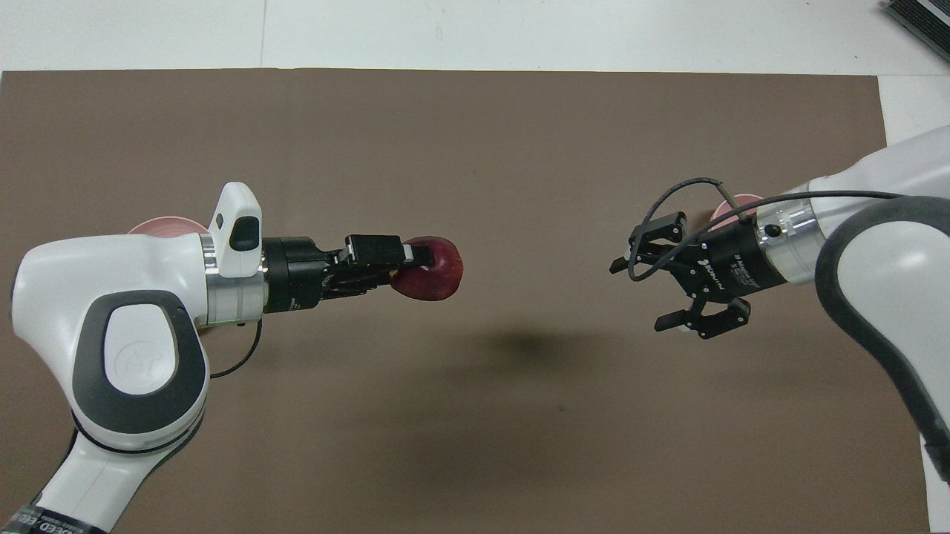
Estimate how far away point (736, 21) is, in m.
0.961
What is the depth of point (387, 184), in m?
0.897
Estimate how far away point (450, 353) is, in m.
0.860
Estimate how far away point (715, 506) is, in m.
0.830
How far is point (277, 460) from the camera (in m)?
0.829
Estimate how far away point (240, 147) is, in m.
0.899
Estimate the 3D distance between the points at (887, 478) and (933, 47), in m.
0.783
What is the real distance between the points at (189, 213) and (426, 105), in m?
0.457
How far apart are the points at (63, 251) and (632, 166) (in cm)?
80.8
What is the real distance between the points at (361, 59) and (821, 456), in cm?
105.3
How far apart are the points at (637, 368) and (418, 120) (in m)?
0.583
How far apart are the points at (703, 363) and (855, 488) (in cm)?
31.4
